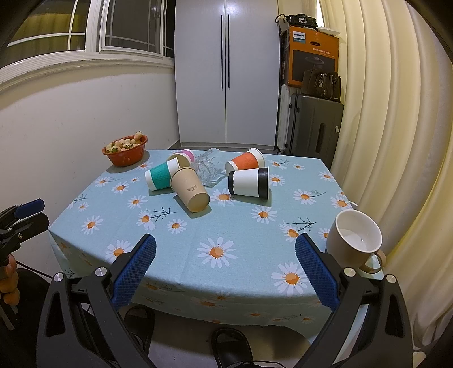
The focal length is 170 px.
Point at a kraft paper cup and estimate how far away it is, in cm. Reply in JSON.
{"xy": [186, 183], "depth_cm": 35.6}
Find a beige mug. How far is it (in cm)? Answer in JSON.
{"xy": [354, 238], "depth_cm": 25.2}
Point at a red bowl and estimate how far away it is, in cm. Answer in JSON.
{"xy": [128, 157], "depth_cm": 52.7}
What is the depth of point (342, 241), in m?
0.206
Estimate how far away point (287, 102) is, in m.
1.283
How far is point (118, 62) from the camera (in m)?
0.683
